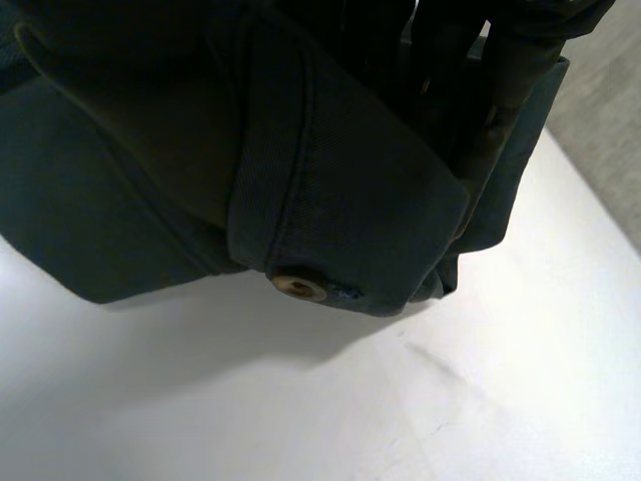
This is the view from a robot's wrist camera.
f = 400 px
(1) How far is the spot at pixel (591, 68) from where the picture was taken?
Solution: Around 56.0 centimetres
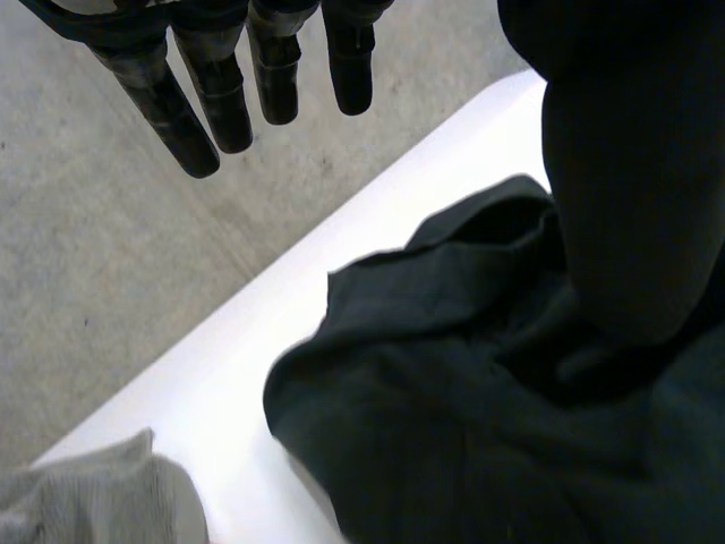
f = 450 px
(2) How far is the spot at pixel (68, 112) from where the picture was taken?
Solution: Around 54.2 centimetres
